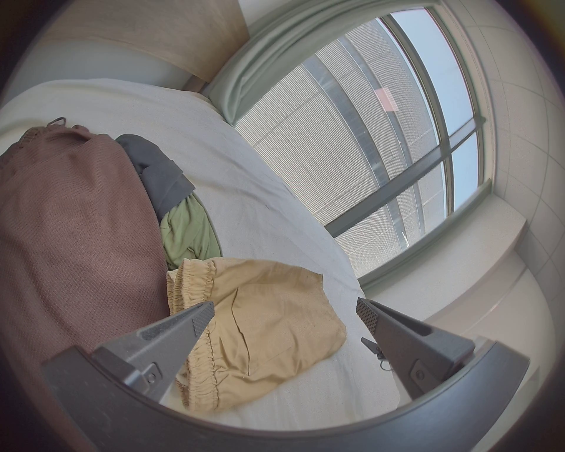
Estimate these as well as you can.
Q1. How much further from the lens than the point at (303, 262) is the point at (338, 217) in centimeters?
A1. 93.0

Q2. Does the point at (355, 345) lie farther from the camera than the point at (158, 266)? Yes or no?
A2. yes

Q3. Measure how far the point at (355, 345) and the point at (337, 260) are from each other. Measure in centimeters.
A3. 62.2

